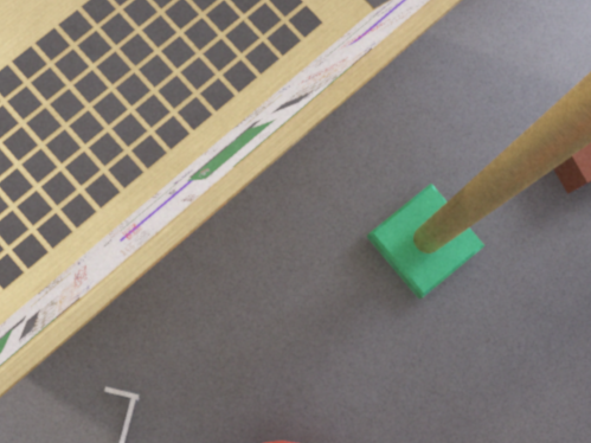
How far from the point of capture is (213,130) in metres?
0.52

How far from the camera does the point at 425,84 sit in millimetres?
546

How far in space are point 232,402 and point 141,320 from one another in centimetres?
7.6

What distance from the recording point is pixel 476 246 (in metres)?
0.51

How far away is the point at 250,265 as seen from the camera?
1.693ft

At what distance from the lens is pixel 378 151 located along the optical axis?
1.757 ft

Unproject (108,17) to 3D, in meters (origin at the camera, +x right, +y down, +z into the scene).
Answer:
(-0.121, -0.132, 0.530)

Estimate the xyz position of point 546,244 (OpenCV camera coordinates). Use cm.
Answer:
(16.1, 1.5, 53.0)

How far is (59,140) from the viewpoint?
1.677 feet

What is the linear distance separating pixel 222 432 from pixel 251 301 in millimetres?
82

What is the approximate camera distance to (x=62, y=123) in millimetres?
514

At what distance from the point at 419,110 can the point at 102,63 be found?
0.21 meters

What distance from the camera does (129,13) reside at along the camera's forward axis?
1.740ft

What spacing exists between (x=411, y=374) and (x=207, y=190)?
0.790 feet

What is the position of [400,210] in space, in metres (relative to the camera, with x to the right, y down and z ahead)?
(0.066, -0.007, 0.514)

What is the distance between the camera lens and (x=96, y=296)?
1.002 ft

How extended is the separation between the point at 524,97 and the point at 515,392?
0.631ft
